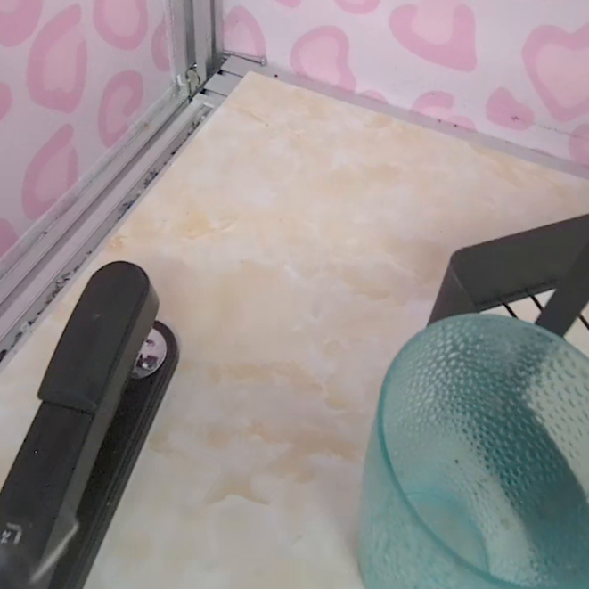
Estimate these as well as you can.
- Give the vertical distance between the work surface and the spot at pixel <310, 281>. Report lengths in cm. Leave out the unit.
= 0.0
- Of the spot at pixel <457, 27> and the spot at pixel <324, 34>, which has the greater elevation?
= spot at pixel <457, 27>
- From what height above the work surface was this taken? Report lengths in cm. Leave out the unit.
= 27.1
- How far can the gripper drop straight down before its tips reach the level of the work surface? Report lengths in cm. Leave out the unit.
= 16.8
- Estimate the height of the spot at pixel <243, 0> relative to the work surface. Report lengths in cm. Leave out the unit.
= 2.9
